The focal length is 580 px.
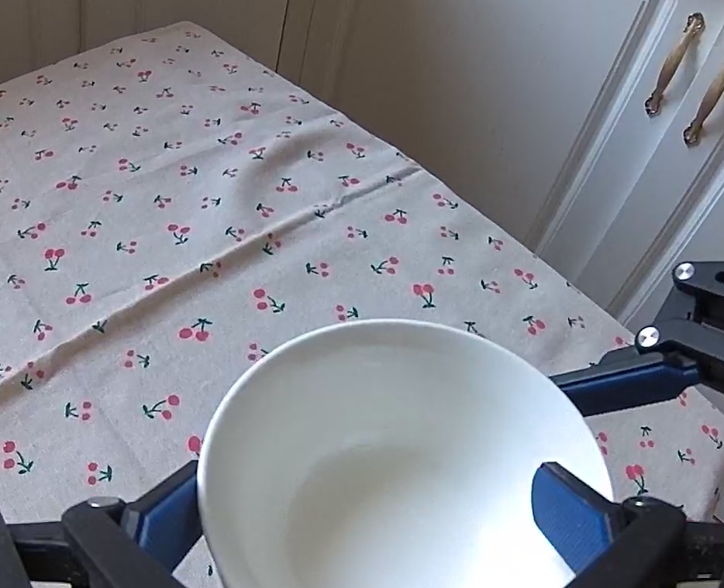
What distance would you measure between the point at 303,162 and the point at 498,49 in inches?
17.65

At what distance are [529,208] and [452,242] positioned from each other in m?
0.47

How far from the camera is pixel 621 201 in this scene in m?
0.67

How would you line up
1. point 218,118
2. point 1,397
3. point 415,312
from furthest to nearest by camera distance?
point 218,118 → point 415,312 → point 1,397

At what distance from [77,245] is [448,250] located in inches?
8.65

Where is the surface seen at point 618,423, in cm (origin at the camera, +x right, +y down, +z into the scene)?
(13.9, 6.9, 28.6)

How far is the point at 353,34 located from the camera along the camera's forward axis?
847 mm

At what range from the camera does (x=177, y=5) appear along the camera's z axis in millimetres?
738

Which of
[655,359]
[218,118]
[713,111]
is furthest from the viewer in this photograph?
[713,111]

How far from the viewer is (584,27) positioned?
1.982 ft

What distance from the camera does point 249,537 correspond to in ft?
0.45

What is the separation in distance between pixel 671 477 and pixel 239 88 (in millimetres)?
411

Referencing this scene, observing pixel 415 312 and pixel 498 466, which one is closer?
pixel 498 466

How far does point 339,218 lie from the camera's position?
0.35 m

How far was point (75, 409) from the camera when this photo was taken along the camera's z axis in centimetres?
23.3

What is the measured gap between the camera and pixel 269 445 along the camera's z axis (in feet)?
0.52

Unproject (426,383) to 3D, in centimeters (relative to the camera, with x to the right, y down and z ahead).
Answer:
(2.1, 2.9, 18.2)

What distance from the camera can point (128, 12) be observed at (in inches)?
26.83

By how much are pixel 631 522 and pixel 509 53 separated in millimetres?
712

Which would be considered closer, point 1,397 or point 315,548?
point 315,548

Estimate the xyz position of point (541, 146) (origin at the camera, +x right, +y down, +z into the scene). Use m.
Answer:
(0.236, -0.199, 0.727)

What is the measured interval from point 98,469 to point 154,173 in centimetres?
20.3

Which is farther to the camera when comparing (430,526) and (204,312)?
(204,312)
